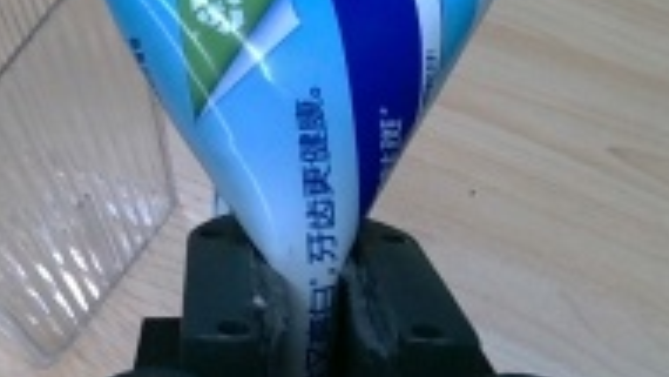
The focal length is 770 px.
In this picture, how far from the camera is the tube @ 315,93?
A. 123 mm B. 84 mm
B
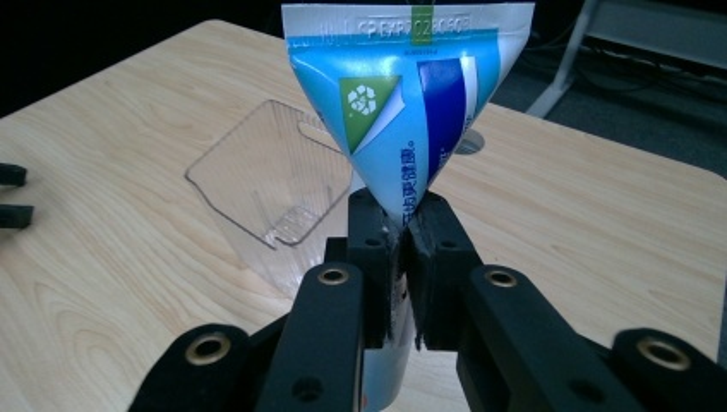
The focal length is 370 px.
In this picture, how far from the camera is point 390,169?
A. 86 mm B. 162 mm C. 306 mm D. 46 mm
A
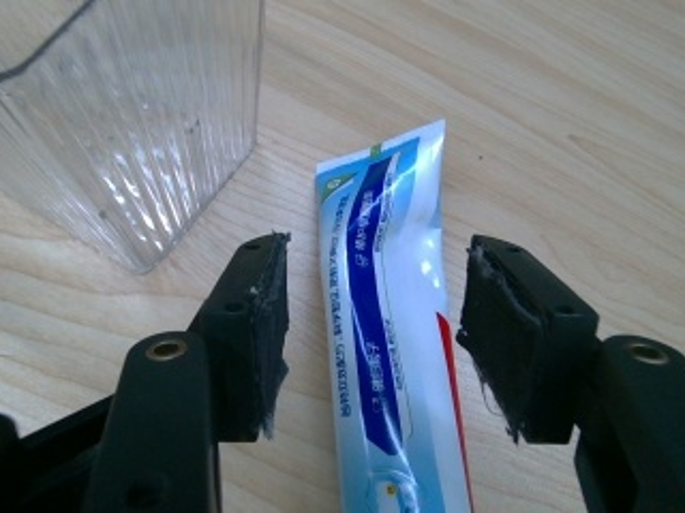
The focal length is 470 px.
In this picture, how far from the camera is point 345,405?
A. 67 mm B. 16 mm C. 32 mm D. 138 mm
D
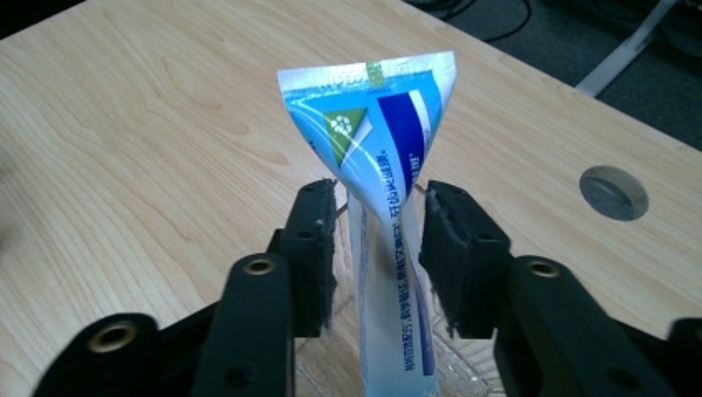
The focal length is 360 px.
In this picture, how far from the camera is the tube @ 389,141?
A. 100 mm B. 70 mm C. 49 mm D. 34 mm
A
